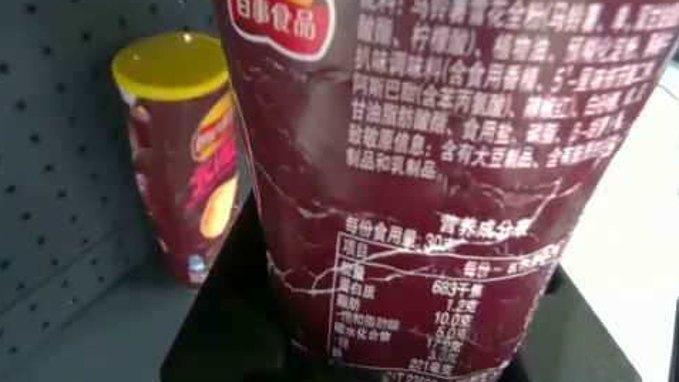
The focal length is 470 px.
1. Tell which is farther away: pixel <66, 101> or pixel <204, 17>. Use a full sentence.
When pixel <66, 101> and pixel <204, 17> are compared by camera distance, the farther is pixel <204, 17>.
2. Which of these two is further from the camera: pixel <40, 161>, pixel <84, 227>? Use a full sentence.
Of pixel <40, 161> and pixel <84, 227>, the more distant from the viewpoint is pixel <84, 227>.
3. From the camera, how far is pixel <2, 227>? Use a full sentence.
Looking through the camera, pixel <2, 227> is about 27.1 cm away.
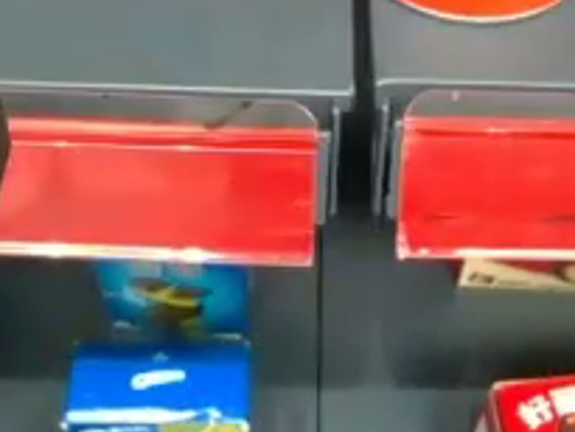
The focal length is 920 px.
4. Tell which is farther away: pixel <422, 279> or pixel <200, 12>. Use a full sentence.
When pixel <422, 279> and pixel <200, 12> are compared by camera distance, the farther is pixel <422, 279>.
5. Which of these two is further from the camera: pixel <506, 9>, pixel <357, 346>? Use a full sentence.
Of pixel <506, 9> and pixel <357, 346>, the more distant from the viewpoint is pixel <357, 346>.
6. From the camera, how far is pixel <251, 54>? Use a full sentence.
Looking through the camera, pixel <251, 54> is about 23.7 cm away.
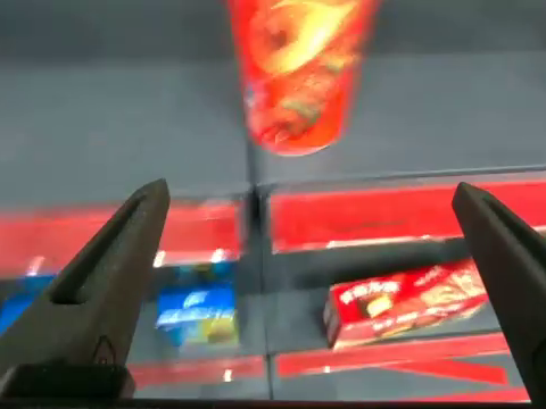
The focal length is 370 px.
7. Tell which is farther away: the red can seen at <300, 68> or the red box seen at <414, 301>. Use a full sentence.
When the red can seen at <300, 68> and the red box seen at <414, 301> are compared by camera distance, the farther is the red box.
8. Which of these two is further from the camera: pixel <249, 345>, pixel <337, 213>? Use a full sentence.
Of pixel <249, 345> and pixel <337, 213>, the more distant from the viewpoint is pixel <249, 345>.
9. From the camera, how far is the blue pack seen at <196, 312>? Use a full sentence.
Looking through the camera, the blue pack seen at <196, 312> is about 47.2 cm away.
